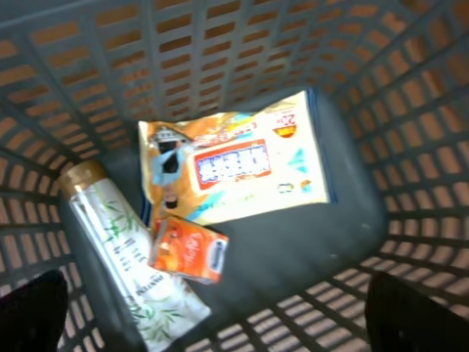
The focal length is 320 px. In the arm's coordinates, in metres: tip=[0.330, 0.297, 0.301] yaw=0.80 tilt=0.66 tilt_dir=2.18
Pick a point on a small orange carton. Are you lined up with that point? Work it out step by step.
Small orange carton: at (190, 248)
Going straight down, the gripper lands at: (176, 252)
Error right in the picture: about 0.013 m
Error up in the picture: about 0.003 m
Picture right, in the arm's axes = (cos(yaw), sin(yaw)) = (cos(0.80), sin(0.80)) = (0.697, 0.717)
Picture up, in the arm's axes = (-sin(yaw), cos(yaw)) = (-0.717, 0.697)
Move = error right * picture right + error up * picture up = 0.013 * (0.697, 0.717) + 0.003 * (-0.717, 0.697) = (0.007, 0.011) m
Goal = tip + move = (0.330, 0.297) + (0.007, 0.011) = (0.337, 0.308) m
Distance to move = sqrt(0.007^2 + 0.011^2) = 0.013 m
Lined up (within 0.02 m)? 0.013 < 0.02, so yes
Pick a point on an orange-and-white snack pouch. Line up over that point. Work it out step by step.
Orange-and-white snack pouch: at (234, 160)
Going straight down, the gripper lands at: (176, 252)
Error right in the picture: about 0.062 m
Error up in the picture: about 0.099 m
Picture right, in the arm's axes = (cos(yaw), sin(yaw)) = (cos(0.80), sin(0.80)) = (0.697, 0.717)
Picture up, in the arm's axes = (-sin(yaw), cos(yaw)) = (-0.717, 0.697)
Move = error right * picture right + error up * picture up = 0.062 * (0.697, 0.717) + 0.099 * (-0.717, 0.697) = (-0.028, 0.113) m
Goal = tip + move = (0.330, 0.297) + (-0.028, 0.113) = (0.302, 0.410) m
Distance to move = sqrt((-0.028)^2 + 0.113^2) = 0.116 m
Already lined up (within 0.02 m)? 0.116 >= 0.02, so no
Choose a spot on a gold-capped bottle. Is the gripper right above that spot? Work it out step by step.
Gold-capped bottle: at (128, 264)
Going straight down, the gripper lands at: (176, 252)
Error right in the picture: about -0.048 m
Error up in the picture: about -0.013 m
Picture right, in the arm's axes = (cos(yaw), sin(yaw)) = (cos(0.80), sin(0.80)) = (0.697, 0.717)
Picture up, in the arm's axes = (-sin(yaw), cos(yaw)) = (-0.717, 0.697)
Move = error right * picture right + error up * picture up = -0.048 * (0.697, 0.717) + (-0.013) * (-0.717, 0.697) = (-0.024, -0.043) m
Goal = tip + move = (0.330, 0.297) + (-0.024, -0.043) = (0.306, 0.254) m
Distance to move = sqrt((-0.024)^2 + (-0.043)^2) = 0.049 m
Lined up (within 0.02 m)? 0.049 >= 0.02, so no
